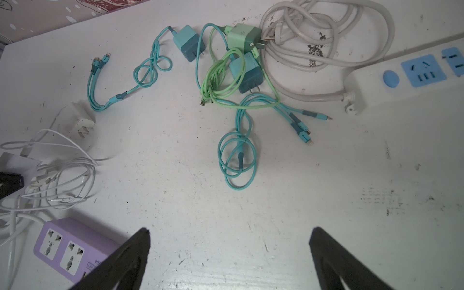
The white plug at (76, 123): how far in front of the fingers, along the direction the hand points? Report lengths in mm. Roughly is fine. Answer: The white plug at (76, 123): 254 mm.
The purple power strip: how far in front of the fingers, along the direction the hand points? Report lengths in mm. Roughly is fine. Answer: The purple power strip: 93 mm.
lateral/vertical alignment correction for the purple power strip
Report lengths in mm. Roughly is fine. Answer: Needs 240 mm left and 154 mm down to point at the purple power strip.
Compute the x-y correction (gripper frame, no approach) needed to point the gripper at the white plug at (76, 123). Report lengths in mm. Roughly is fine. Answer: The in-plane displacement from the gripper axis to the white plug at (76, 123) amounts to 312 mm left and 29 mm down.
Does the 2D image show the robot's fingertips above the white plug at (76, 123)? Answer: No.
